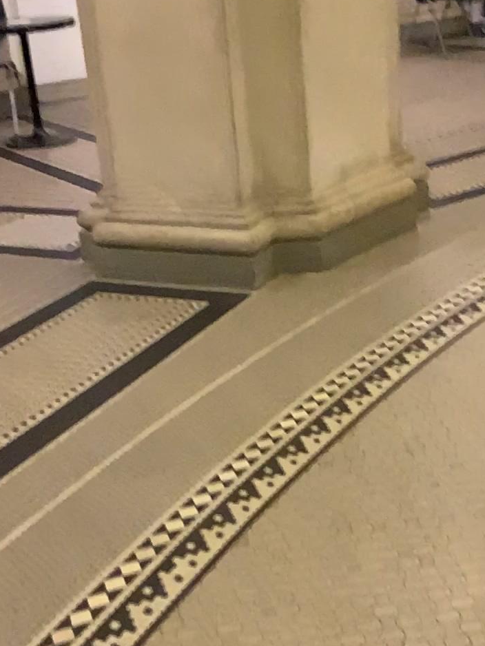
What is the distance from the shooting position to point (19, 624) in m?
2.20

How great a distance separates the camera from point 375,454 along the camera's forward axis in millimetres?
2728

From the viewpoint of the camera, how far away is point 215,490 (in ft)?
8.63

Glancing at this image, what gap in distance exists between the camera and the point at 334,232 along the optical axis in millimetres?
4320

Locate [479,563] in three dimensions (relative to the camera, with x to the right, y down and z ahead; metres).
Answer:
(0.49, 0.50, 2.25)

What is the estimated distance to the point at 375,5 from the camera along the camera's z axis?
4.53m

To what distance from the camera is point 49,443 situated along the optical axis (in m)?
2.94

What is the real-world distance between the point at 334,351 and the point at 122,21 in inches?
58.4

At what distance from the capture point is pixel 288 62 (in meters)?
4.02

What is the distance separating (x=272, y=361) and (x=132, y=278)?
1007 millimetres

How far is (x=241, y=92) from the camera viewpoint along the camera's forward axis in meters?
4.03

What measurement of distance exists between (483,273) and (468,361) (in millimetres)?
768

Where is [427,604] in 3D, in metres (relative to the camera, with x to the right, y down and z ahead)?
(0.37, 0.56, 2.14)

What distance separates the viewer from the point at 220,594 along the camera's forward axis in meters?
2.24

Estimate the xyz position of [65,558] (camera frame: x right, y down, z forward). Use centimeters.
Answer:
(-39, 52, 242)
